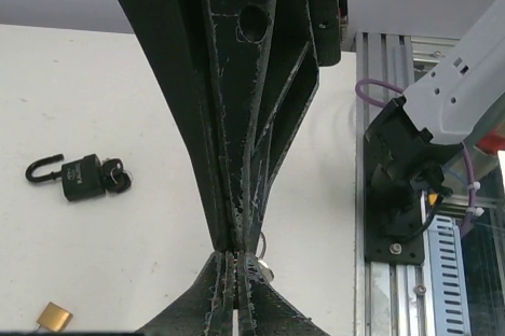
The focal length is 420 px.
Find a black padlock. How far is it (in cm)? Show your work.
Pixel: (87, 178)
Edges: (26, 177), (130, 177)
Apparent size = 130 - 26 = 104 px
Real size ≈ 14.3 cm
Depth = focal length × real size / apparent size = 420 × 14.3 / 104 = 57.8 cm
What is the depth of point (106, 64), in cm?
67.2
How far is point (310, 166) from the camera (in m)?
0.57
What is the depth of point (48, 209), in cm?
54.6
